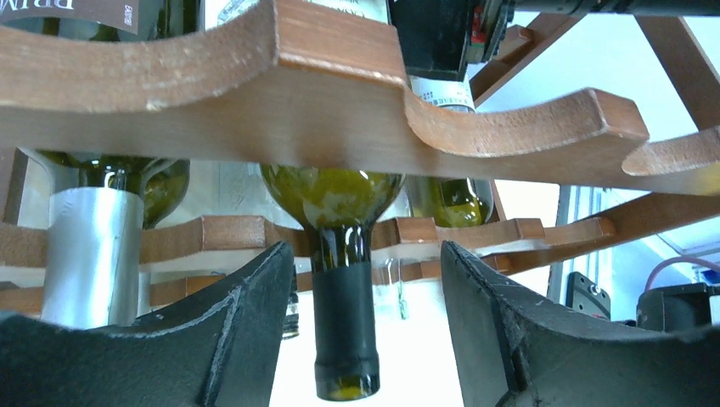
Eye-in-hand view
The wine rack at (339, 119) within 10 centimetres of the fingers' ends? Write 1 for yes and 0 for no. 1
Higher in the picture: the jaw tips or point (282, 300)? the jaw tips
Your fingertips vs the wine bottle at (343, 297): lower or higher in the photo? higher
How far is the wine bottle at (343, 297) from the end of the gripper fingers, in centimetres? ~2.1 centimetres
